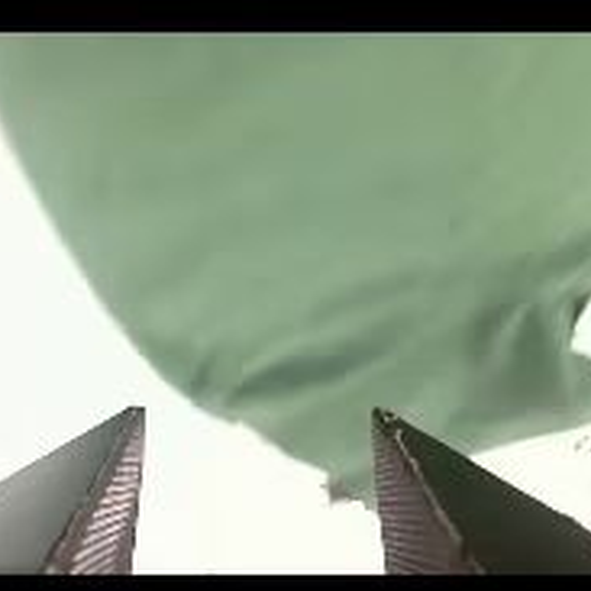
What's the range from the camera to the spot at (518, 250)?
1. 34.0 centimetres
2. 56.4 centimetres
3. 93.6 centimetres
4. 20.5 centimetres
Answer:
1
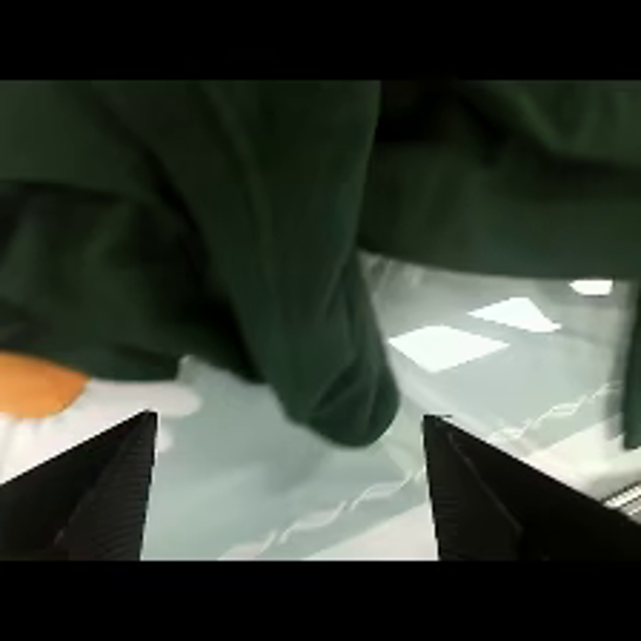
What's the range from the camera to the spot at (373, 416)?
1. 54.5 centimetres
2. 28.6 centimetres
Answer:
2
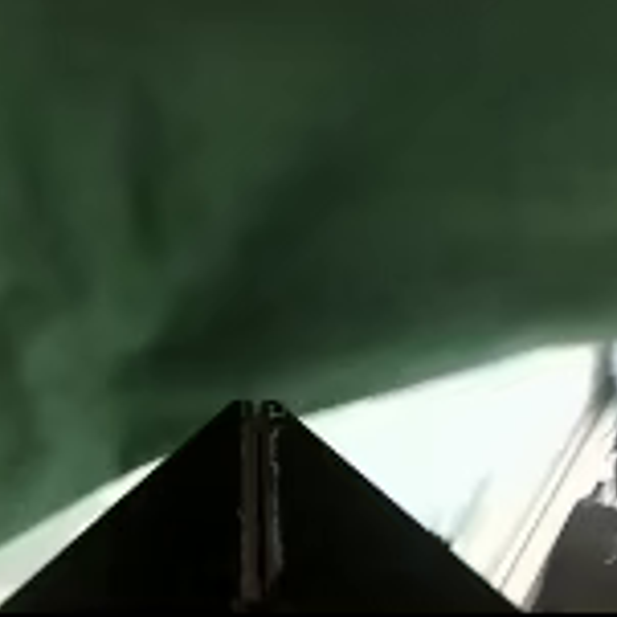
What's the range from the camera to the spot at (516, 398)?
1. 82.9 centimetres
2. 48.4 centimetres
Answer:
2
